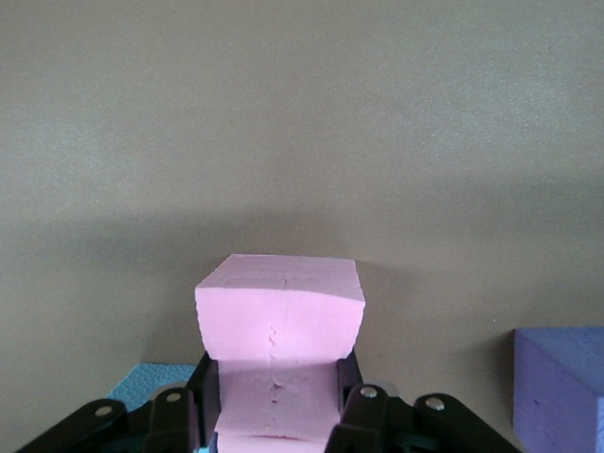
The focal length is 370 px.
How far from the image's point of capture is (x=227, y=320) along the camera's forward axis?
13.3 centimetres

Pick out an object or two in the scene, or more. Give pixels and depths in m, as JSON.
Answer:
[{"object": "pink block", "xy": [279, 312], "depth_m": 0.131}]

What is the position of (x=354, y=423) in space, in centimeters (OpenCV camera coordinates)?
(1.3, 5.2, 9.6)

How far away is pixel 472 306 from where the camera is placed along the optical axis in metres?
0.188

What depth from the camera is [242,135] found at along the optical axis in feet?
0.601

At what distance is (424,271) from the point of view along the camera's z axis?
0.615ft

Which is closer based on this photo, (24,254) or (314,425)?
(314,425)

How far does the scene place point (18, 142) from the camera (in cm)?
19.2

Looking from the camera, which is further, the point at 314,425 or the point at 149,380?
the point at 149,380

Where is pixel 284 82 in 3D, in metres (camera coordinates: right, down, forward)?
(-0.010, -0.071, 0.178)

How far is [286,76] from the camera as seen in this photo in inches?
7.00

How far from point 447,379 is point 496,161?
0.116m

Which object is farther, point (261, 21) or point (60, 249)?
point (60, 249)

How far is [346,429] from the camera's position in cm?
9.1

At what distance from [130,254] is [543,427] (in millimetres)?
220

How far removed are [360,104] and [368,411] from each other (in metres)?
0.135

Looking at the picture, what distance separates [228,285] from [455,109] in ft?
0.440

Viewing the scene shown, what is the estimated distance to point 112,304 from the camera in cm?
20.1
